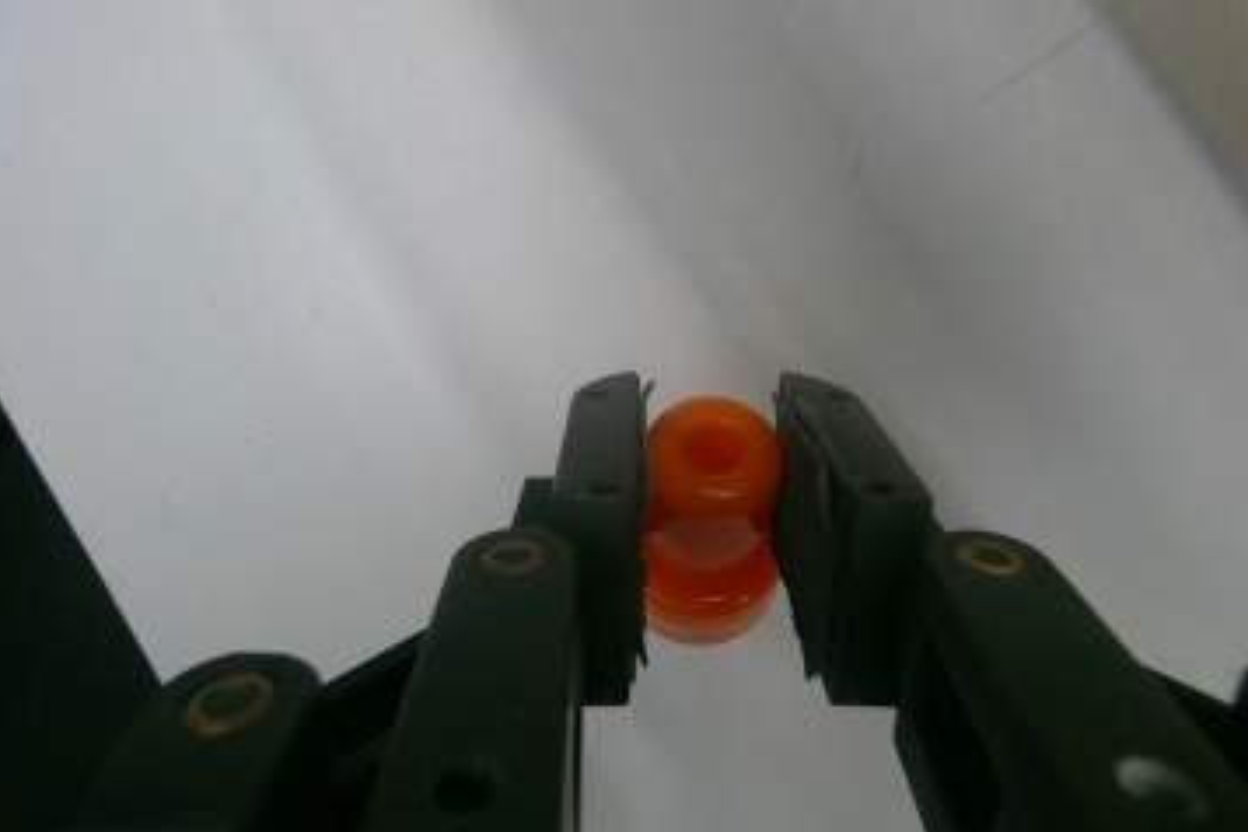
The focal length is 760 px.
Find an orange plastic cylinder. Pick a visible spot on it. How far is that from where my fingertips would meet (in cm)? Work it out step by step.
Where the fingertips would meet: pixel (708, 463), depth ~ 11.2 cm
Orange plastic cylinder: pixel (714, 449), depth ~ 9.8 cm
Ahead = object depth - fingertip depth = 9.8 - 11.2 = -1.4 cm
Right of the fingertips ~ 0.0 cm
Down from the fingertips ~ -0.3 cm
Total distance = sqrt(ahead**2 + right**2 + down**2) = sqrt((-1.4)**2 + 0.0**2 + (-0.3)**2) = 1.4 cm
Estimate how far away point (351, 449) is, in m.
0.159
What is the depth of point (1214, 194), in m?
0.155
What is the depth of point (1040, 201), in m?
0.157
